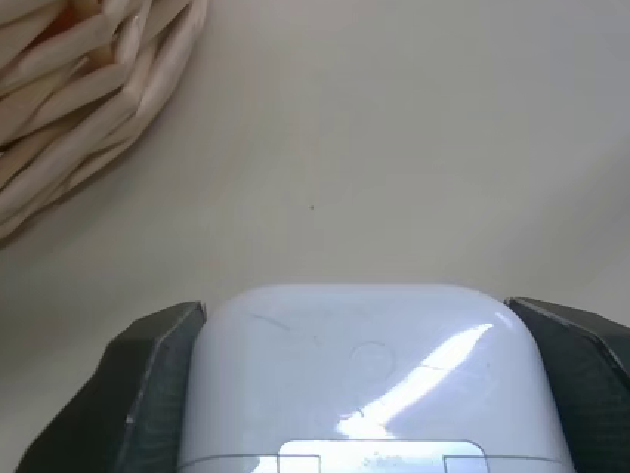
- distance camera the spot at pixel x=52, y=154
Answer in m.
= 0.127
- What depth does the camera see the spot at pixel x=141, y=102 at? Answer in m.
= 0.143
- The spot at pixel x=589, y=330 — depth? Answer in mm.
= 78
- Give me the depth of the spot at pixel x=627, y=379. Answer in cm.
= 6.7
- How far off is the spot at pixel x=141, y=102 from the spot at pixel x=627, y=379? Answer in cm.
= 12.0
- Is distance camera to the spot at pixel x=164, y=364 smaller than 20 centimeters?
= yep
